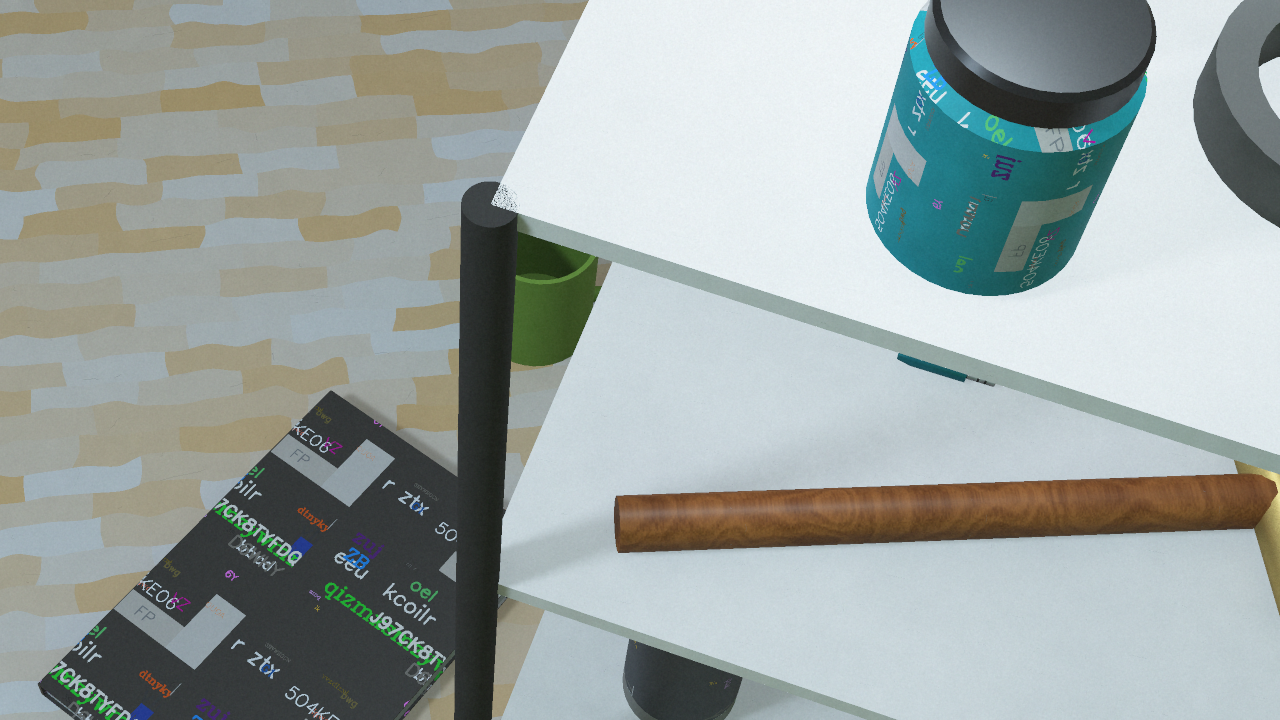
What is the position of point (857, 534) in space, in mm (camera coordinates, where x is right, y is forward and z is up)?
(95, 846, -76)

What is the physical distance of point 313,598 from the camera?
1107 millimetres

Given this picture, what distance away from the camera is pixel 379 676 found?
1084mm

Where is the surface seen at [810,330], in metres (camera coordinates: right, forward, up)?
(0.081, 0.924, 0.014)

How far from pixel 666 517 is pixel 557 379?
0.40 m

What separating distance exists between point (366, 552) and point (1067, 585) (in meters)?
0.44

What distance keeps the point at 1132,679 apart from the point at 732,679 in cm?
26.1

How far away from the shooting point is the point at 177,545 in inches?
44.00

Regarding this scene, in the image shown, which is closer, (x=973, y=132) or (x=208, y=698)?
(x=973, y=132)

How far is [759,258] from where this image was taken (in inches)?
24.31

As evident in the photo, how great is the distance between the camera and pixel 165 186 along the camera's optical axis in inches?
50.25

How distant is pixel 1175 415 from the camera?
598 mm

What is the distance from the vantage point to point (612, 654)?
43.66 inches

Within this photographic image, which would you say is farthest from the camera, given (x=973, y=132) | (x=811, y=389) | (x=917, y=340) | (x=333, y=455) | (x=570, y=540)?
(x=333, y=455)

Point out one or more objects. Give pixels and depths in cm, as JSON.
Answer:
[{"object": "jar", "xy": [1005, 136], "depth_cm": 55.0}]

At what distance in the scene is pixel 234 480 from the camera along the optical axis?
3.808ft

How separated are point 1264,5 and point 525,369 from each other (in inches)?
25.14

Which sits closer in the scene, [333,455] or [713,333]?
[713,333]
